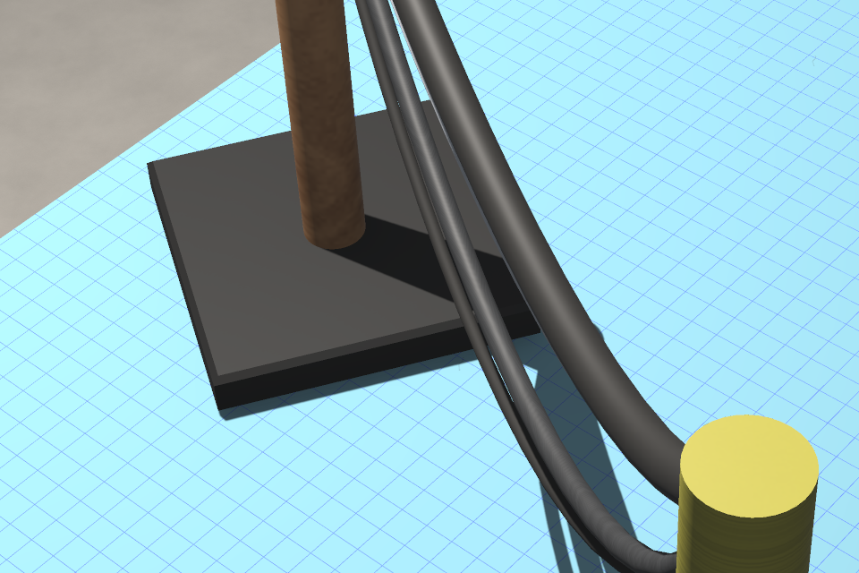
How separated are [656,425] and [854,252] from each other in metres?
0.361

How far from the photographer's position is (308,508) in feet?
2.173

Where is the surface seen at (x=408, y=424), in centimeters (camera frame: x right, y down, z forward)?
(-0.6, 4.3, 68.5)

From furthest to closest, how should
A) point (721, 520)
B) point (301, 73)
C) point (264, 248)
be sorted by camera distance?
point (264, 248) → point (301, 73) → point (721, 520)

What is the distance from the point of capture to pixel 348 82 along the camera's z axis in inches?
26.89

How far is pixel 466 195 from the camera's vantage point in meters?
0.737

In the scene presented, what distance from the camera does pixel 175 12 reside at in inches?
79.95

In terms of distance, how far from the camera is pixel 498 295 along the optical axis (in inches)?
27.64

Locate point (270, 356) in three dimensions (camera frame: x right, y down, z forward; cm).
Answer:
(-4.9, 2.2, 68.8)

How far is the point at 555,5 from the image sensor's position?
83.5 cm

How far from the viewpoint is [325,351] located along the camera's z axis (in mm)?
689

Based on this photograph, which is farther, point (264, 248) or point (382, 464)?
point (264, 248)

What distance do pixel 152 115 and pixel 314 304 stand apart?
124.7 centimetres

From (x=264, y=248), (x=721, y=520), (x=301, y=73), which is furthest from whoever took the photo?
(x=264, y=248)

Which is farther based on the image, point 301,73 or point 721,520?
point 301,73

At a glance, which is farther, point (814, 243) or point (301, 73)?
point (814, 243)

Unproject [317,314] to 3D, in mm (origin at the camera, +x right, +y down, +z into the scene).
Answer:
(-35, 9, 700)

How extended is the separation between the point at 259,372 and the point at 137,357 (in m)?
0.049

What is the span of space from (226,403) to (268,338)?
0.079 feet

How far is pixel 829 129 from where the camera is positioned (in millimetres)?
775

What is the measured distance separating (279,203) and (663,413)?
15.0 centimetres

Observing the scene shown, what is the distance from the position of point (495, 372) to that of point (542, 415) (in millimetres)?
40

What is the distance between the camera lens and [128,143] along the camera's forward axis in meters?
1.899
